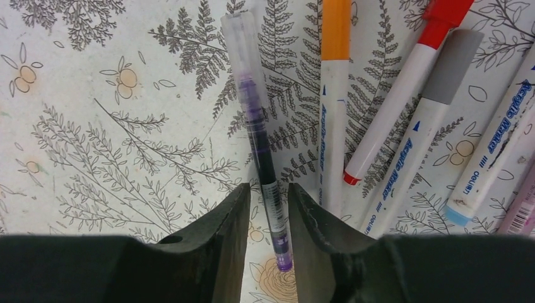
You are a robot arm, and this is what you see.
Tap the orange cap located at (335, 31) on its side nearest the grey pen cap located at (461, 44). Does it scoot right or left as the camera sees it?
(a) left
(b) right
a

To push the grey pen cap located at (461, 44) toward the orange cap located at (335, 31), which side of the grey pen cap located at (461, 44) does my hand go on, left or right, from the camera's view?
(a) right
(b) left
a

